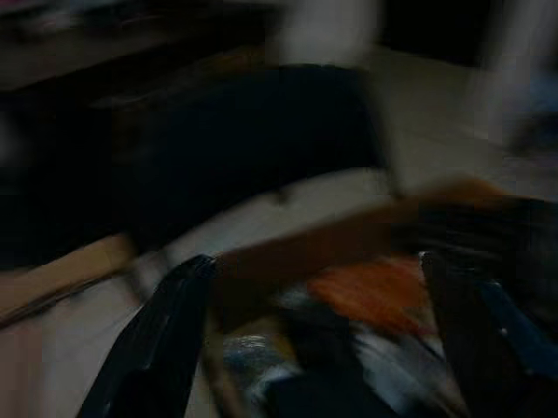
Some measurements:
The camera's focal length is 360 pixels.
Prompt: The surface at (515, 306) or the surface at (41, 294), farther from camera?
1) the surface at (41, 294)
2) the surface at (515, 306)
Response: 1

Prompt: The surface at (456, 317) or the surface at (343, 321), farther from camera?
1) the surface at (456, 317)
2) the surface at (343, 321)
Response: 2

Prompt: The surface at (180, 403) or the surface at (68, 259), farther from camera?
1) the surface at (180, 403)
2) the surface at (68, 259)
Response: 2

Prompt: Please estimate how far the surface at (492, 346) lies from the surface at (68, 259).
1) 0.172 m
2) 0.275 m
Response: 2

